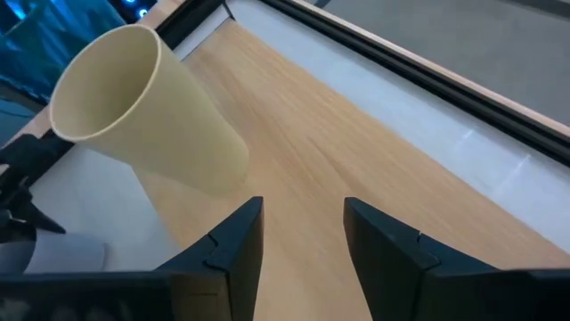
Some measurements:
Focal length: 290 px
(1) Not the length, the width: how wide is the mug seen at [134, 110]?
Solution: Approximately 6.9 cm
(2) What's the depth of the mug seen at [134, 110] in this frame?
Solution: Approximately 13.9 cm
